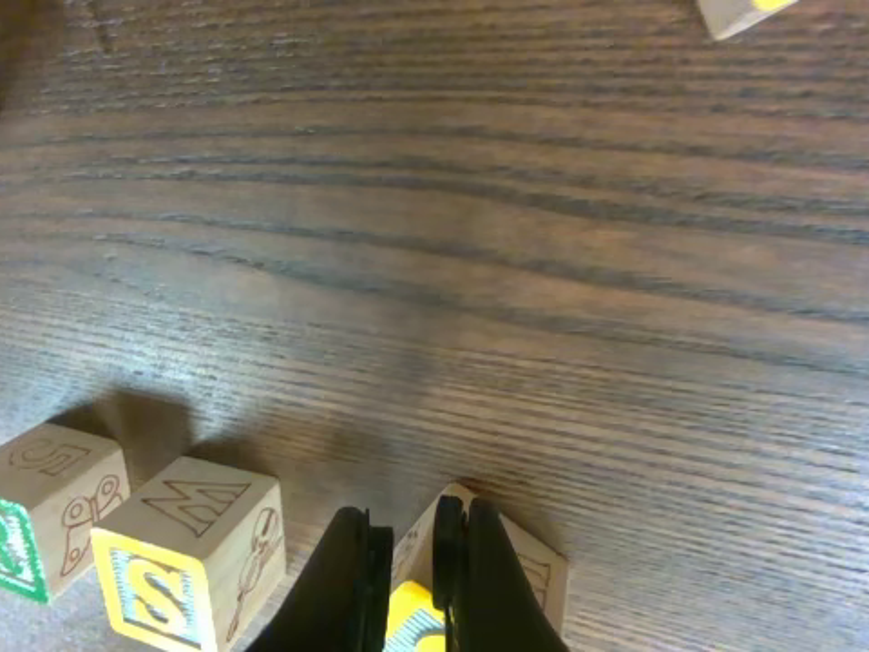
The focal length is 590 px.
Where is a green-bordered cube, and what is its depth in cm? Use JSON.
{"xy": [29, 497], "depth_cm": 13.8}
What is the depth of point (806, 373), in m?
0.09
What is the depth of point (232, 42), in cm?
11.2
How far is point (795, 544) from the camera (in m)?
0.10
